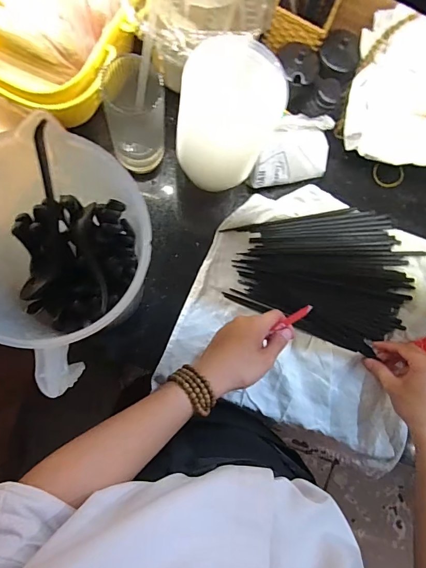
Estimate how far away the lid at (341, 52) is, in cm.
53.9
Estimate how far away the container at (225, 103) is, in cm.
48.1
